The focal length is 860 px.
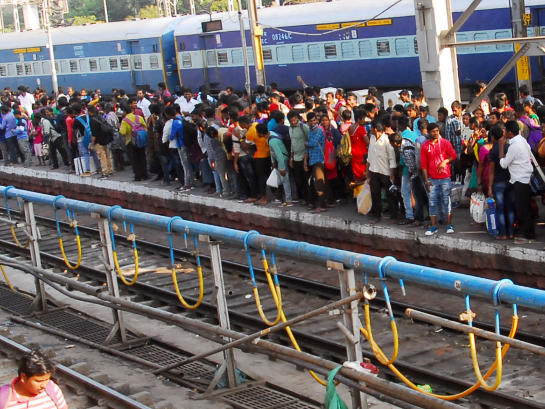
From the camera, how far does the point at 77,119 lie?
18.2 meters

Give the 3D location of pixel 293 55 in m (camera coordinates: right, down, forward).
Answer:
(0.67, -4.72, 27.44)

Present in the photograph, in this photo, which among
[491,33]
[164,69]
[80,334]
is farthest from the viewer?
[164,69]

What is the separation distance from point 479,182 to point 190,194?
6522 millimetres

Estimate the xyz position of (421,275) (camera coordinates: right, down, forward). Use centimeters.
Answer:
(92, 43, 531)

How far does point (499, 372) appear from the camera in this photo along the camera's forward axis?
5.21 meters

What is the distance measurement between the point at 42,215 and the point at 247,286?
907 cm

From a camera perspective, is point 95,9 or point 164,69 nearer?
point 164,69

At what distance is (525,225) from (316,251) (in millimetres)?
5481

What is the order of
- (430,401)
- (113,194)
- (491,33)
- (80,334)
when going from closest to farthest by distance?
(430,401), (80,334), (113,194), (491,33)

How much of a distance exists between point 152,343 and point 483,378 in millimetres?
4757

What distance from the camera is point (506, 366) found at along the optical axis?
845 centimetres

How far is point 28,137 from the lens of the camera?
22093 millimetres

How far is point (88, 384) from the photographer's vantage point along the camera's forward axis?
7.50 meters

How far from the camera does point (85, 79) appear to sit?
118 feet

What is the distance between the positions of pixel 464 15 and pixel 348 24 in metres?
12.3

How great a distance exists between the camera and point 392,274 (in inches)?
215

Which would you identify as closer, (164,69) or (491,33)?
(491,33)

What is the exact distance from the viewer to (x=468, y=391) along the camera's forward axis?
526 cm

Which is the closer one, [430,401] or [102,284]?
[430,401]

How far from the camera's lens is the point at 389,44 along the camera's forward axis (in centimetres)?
2455

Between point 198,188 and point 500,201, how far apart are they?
7385 millimetres

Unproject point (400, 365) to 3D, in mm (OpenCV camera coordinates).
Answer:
(1273, 1598, 8597)
